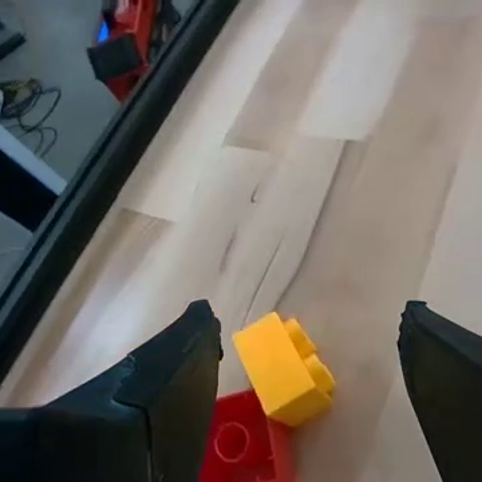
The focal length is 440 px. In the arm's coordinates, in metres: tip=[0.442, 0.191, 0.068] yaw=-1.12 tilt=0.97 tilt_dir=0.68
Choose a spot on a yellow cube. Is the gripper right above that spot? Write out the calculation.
Yellow cube: pixel (284, 368)
Where the gripper would land: (358, 392)
Error right in the image ≈ -0.020 m
Error up in the image ≈ 0.002 m
Image right, in the arm's axes = (cos(yaw), sin(yaw)) = (cos(-1.12), sin(-1.12)) = (0.436, -0.900)
Image up, in the arm's axes = (-sin(yaw), cos(yaw)) = (0.900, 0.436)
Move = error right * image right + error up * image up = -0.020 * (0.436, -0.900) + 0.002 * (0.900, 0.436) = (-0.007, 0.019) m
New position = tip + move = (0.442, 0.191) + (-0.007, 0.019) = (0.435, 0.210) m
Distance to move = sqrt((-0.007)^2 + 0.019^2) = 0.02025 m
Lined up (within 0.02 m)? 0.02025 >= 0.02, so no
